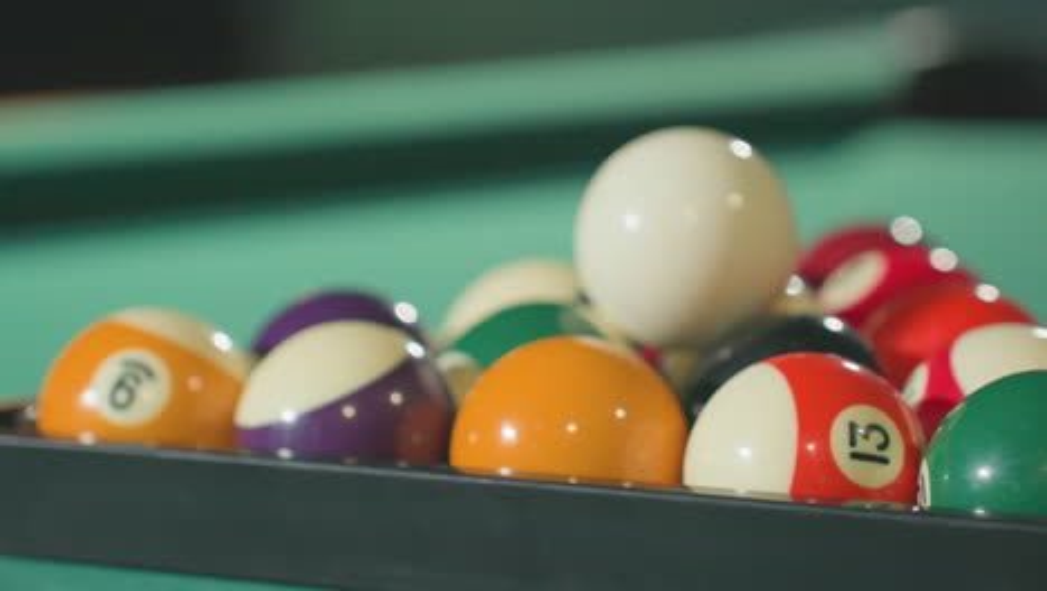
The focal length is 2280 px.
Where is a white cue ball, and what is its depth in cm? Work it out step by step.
Position in the image: (683, 236)
Edge pixels: (582, 285), (781, 186)
Apparent span = √((781 - 582)² + (285 - 186)²) = 222 px
Physical span ≈ 6.1 cm
Depth = focal length · physical span / apparent span = 2280 · 6.1 / 222 = 62.6 cm
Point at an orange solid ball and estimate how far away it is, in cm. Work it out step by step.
Position in the image: (571, 415)
Edge pixels: (459, 410), (685, 424)
Apparent span = √((685 - 459)² + (424 - 410)²) = 226 px
Physical span ≈ 5.6 cm
Depth = focal length · physical span / apparent span = 2280 · 5.6 / 226 = 56.5 cm
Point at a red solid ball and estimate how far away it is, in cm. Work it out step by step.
Position in the image: (934, 323)
Edge pixels: (871, 343), (1007, 298)
Apparent span = √((1007 - 871)² + (343 - 298)²) = 143 px
Physical span ≈ 4.1 cm
Depth = focal length · physical span / apparent span = 2280 · 4.1 / 143 = 65.4 cm
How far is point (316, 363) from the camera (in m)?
0.590
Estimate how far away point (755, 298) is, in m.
0.627
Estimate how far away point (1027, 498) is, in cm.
50.3
